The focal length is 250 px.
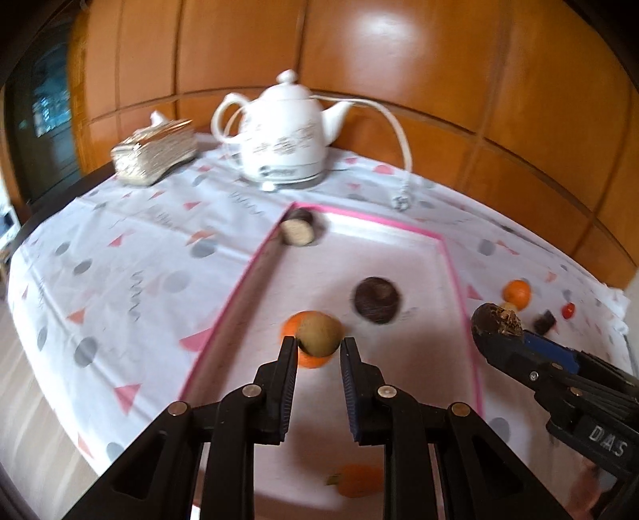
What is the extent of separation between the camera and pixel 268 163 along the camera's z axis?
1.130 ft

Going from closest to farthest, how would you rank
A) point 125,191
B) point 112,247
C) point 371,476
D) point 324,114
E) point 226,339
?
point 371,476 < point 226,339 < point 112,247 < point 324,114 < point 125,191

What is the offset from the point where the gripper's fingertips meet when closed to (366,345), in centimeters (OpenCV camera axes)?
(3.9, 1.8, 5.8)

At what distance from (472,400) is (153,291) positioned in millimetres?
294

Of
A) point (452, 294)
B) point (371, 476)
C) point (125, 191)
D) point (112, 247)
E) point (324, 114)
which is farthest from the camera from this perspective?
point (125, 191)

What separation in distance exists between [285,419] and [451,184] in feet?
1.723

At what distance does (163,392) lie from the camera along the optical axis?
0.455 feet

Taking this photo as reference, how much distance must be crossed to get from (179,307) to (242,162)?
283mm

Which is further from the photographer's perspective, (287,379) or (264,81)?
(264,81)

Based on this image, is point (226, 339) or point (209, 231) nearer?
point (226, 339)

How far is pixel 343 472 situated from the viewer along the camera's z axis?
11.7cm

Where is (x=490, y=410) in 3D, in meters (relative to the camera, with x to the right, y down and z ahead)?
(0.150, 0.114, 0.151)

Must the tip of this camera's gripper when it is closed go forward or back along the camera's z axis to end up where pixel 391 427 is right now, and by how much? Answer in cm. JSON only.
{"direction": "back", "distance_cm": 6.6}

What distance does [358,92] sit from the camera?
37.7cm

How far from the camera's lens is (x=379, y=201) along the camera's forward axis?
1.261ft

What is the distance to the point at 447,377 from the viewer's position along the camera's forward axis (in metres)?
0.171

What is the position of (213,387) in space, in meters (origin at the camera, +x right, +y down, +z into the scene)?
(-0.072, 0.074, 0.146)

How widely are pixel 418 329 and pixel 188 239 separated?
10.64 inches

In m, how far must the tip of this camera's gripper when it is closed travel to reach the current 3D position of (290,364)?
0.034

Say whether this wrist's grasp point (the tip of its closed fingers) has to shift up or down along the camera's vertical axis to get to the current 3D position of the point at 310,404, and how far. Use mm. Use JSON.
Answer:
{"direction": "down", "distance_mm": 49}

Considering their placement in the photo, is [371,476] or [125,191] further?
[125,191]

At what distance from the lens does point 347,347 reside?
11.1 centimetres

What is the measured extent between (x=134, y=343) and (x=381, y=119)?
523 mm

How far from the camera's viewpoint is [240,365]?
164 mm

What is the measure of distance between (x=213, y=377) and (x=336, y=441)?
9.3 centimetres

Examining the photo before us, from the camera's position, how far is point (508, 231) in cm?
40.5

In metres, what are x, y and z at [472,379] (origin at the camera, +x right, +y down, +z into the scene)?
(0.117, 0.075, 0.146)
